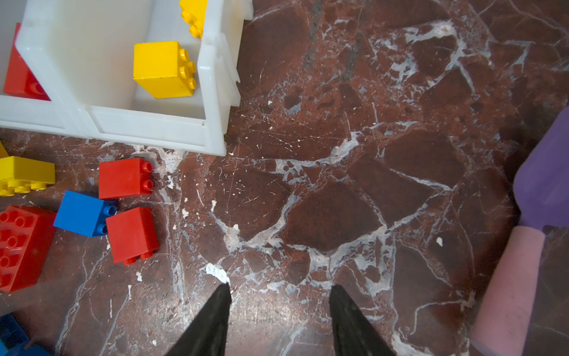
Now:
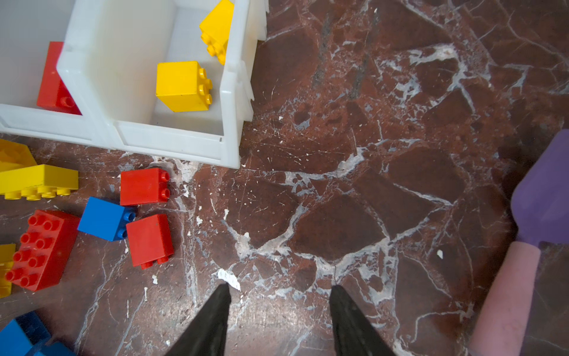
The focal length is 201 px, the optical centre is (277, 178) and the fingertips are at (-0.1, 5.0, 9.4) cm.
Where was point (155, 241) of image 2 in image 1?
[138, 236]
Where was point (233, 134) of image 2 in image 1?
[216, 117]
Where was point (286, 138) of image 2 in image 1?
[276, 123]
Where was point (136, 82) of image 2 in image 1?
[111, 65]
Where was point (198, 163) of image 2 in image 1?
[183, 153]
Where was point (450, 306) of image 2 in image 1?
[450, 295]
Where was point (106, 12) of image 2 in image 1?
out of view
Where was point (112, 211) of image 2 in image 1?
[90, 205]
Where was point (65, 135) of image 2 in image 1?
[36, 124]
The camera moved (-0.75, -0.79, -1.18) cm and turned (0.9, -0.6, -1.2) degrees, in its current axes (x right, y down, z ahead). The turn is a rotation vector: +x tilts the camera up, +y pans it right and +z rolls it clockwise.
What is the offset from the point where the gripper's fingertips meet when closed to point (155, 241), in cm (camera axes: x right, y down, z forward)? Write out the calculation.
Match in image 1: (138, 236)
Lens distortion: small
Without the rotation = (138, 236) rotated by (-0.9, 0.6, 1.2) degrees = (139, 236)
Parallax in x = 139 - 155 = -16 px
Pixels from centre = 139 - 277 = -138 px
Depth = (focal length × move right - pixels from centre × move ahead) / parallax = (201 × (-0.75) - (-138) × (-1.18)) / (-16) = (-150.75 - 162.84) / (-16) = -313.59 / (-16) = 19.6 cm
Right of the camera ≈ -11.8 cm
Down from the camera ≈ 5.7 cm
Offset = (right, down, depth) - fingertips = (-11.8, 5.7, 19.6) - (-0.1, 5.0, 9.4) = (-11.7, 0.7, 10.2) cm
Between the fingers? no
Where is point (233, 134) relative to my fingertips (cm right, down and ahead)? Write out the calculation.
Match in image 1: (216, 117)
Lens distortion: small
Without the rotation = (216, 117) rotated by (-0.9, 0.6, 1.2) degrees = (220, 119)
Parallax in y = 119 - 134 = -15 px
Pixels from centre = 119 - 178 = -59 px
Depth = (focal length × move down - pixels from centre × move ahead) / parallax = (201 × (-0.79) - (-59) × (-1.18)) / (-15) = (-158.79 - 69.62) / (-15) = -228.41 / (-15) = 15.2 cm
Right of the camera ≈ -3.3 cm
Down from the camera ≈ -3.1 cm
Offset = (right, down, depth) - fingertips = (-3.3, -3.1, 15.2) - (-0.1, 5.0, 9.4) = (-3.2, -8.1, 5.8) cm
Between the fingers? no
